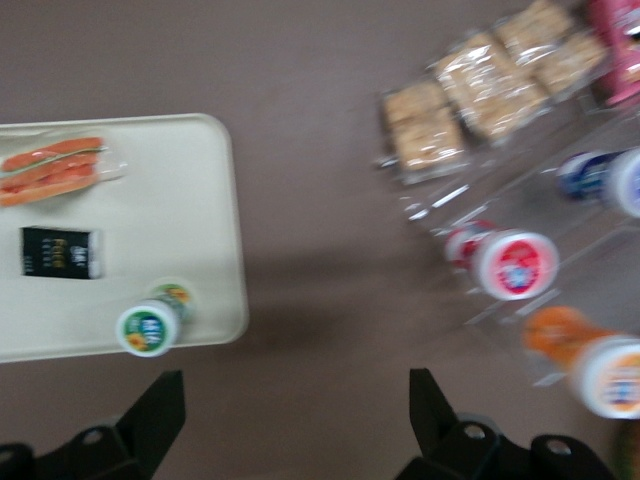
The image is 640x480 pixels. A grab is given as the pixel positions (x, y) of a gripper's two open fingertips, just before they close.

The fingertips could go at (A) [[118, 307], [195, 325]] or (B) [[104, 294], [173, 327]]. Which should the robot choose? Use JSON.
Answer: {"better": "A", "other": "finger_hits_object"}

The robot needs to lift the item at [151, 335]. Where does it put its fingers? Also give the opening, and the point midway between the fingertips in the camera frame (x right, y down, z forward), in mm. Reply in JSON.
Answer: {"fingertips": [[127, 296], [184, 343]], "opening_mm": 76, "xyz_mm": [-176, 84, 402]}

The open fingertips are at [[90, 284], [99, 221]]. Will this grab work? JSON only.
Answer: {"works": true}

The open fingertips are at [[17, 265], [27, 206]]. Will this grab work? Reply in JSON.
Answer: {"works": false, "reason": "slips"}

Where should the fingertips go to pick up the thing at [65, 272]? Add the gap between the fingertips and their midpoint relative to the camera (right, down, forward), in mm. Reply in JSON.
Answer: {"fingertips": [[32, 215], [72, 284]], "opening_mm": 86, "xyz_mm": [-307, 11, 431]}

